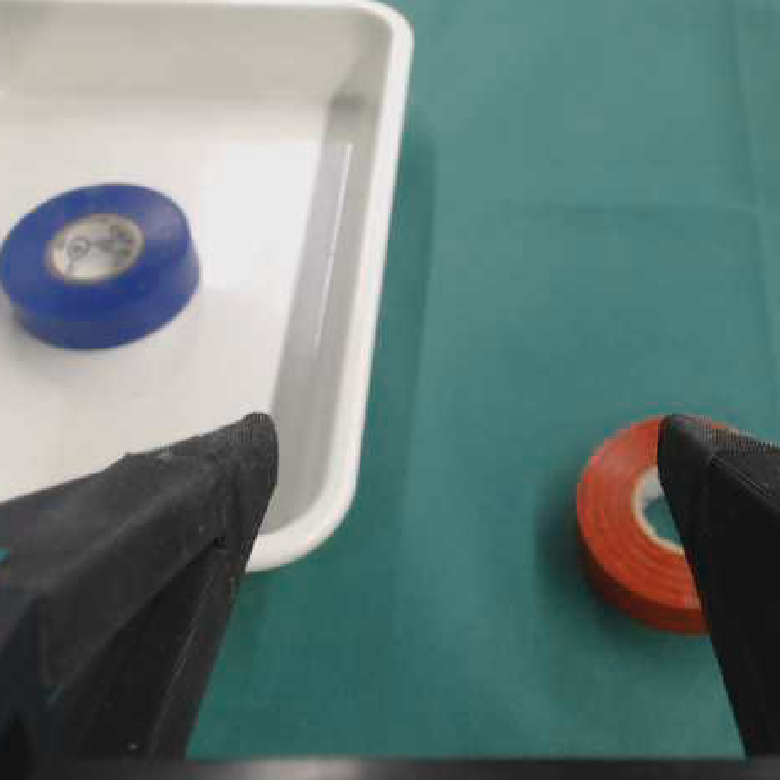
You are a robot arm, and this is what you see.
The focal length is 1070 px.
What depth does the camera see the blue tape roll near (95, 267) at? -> 434 millimeters.
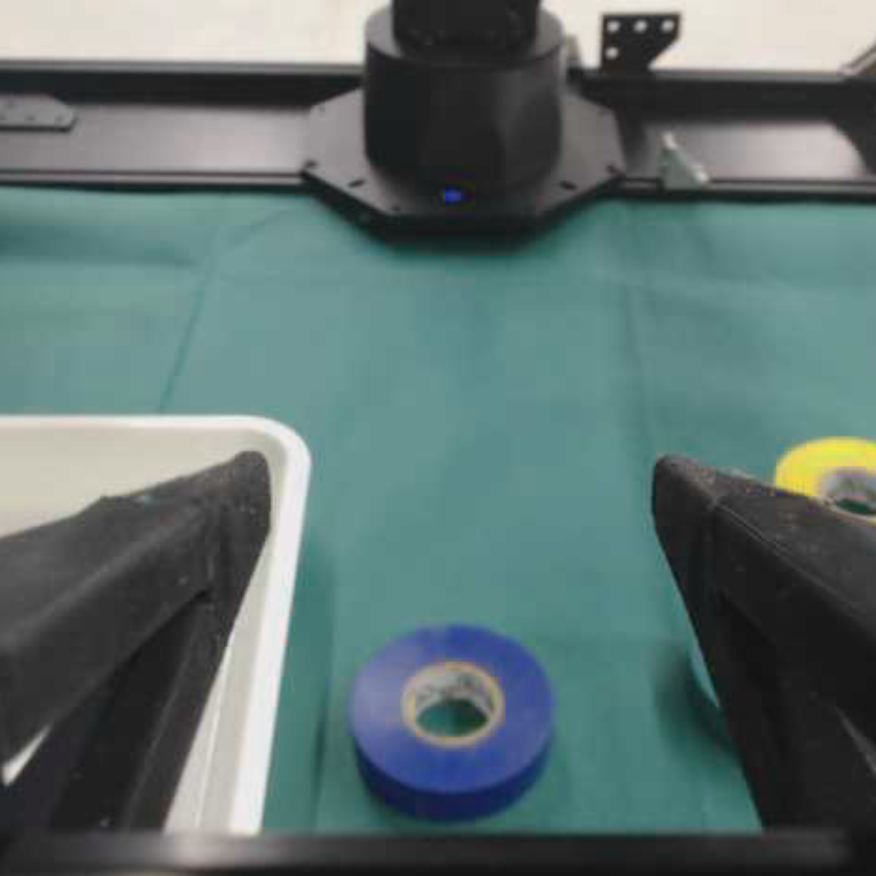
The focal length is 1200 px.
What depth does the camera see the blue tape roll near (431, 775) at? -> 412 millimeters.
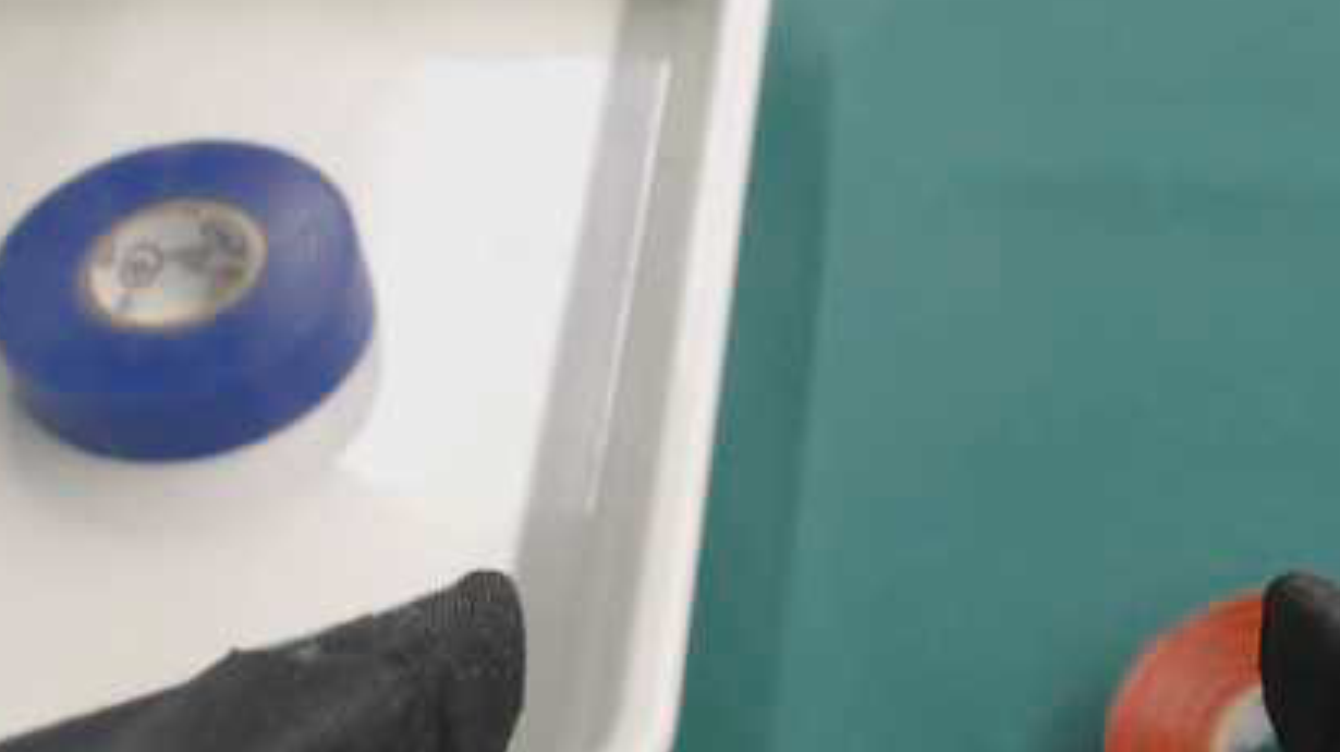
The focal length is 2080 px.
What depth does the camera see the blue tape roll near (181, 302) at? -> 437 millimeters.
